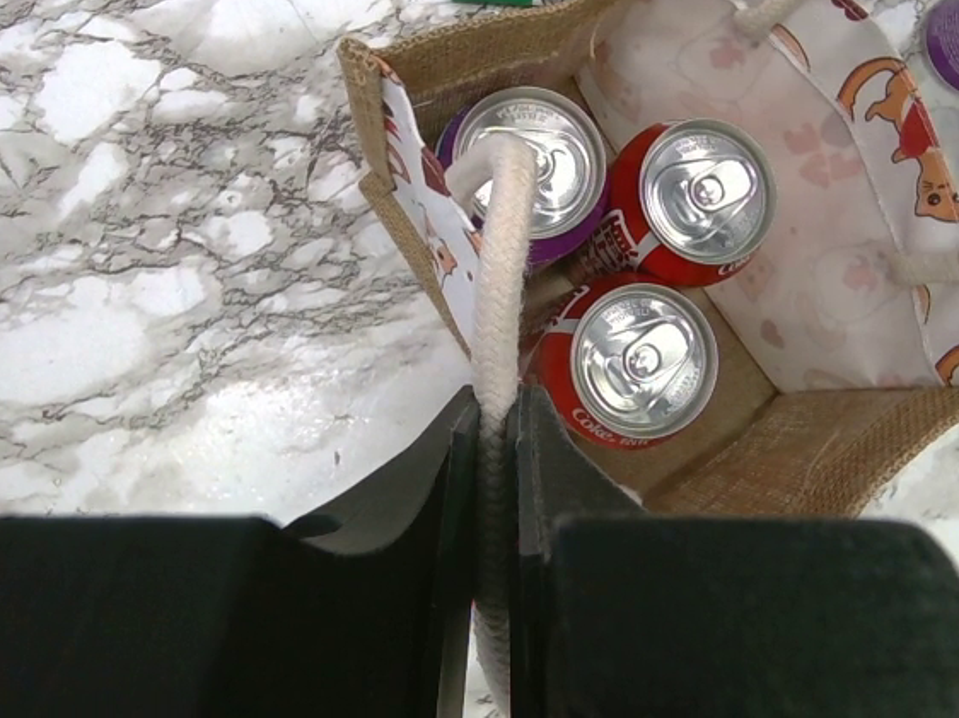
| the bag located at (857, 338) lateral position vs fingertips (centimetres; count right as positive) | +13.9 |
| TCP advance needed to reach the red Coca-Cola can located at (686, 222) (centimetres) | 9.7 |
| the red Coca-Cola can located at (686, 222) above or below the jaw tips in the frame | above |
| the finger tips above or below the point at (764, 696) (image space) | above |
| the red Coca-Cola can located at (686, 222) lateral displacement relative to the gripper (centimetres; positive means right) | +6.3 |
